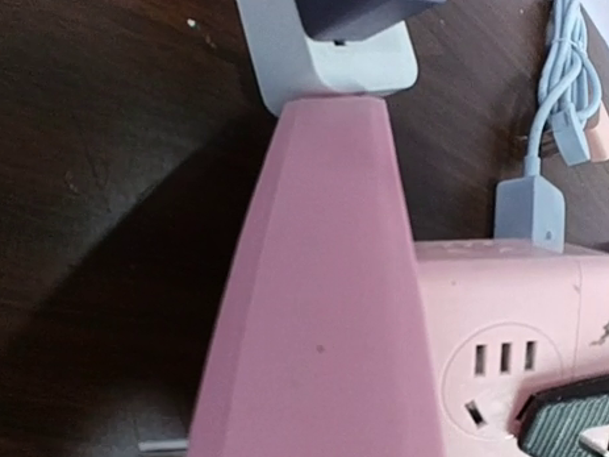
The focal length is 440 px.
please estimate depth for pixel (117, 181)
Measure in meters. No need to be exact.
0.12 m.

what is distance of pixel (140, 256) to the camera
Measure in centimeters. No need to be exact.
12 cm.

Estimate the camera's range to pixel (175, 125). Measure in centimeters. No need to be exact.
13 cm.

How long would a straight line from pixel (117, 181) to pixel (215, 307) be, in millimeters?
49 mm.

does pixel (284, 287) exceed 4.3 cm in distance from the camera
Yes.

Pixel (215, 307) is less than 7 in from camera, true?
Yes.

